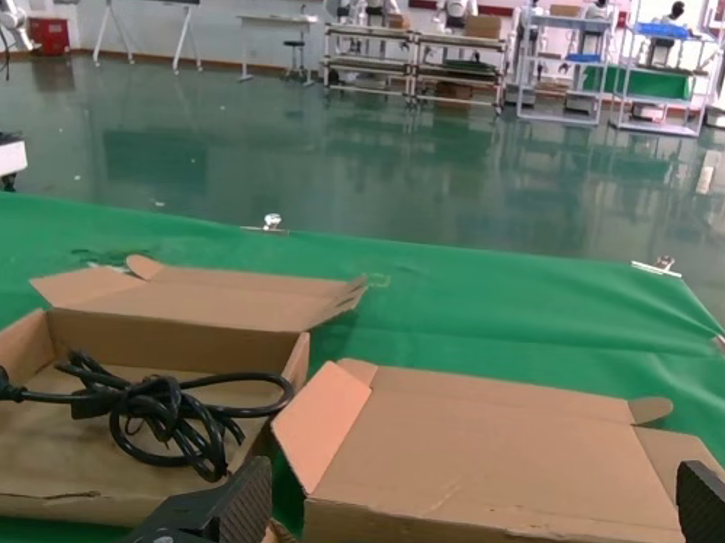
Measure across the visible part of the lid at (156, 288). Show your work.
Real size ≈ 31.5 cm
Endpoints: (41, 277), (352, 308)
Apparent size = √((352 − 41)² + (308 − 277)²) = 313 px
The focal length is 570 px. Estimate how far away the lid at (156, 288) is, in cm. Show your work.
Depth = focal length × real size ÷ apparent size = 570 × 31.5 ÷ 313 = 57.4 cm
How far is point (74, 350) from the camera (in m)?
0.494
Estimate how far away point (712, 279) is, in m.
2.764
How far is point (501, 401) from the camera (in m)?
0.491
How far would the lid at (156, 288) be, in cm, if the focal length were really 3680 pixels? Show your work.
Depth = focal length × real size ÷ apparent size = 3680 × 31.5 ÷ 313 = 370.4 cm
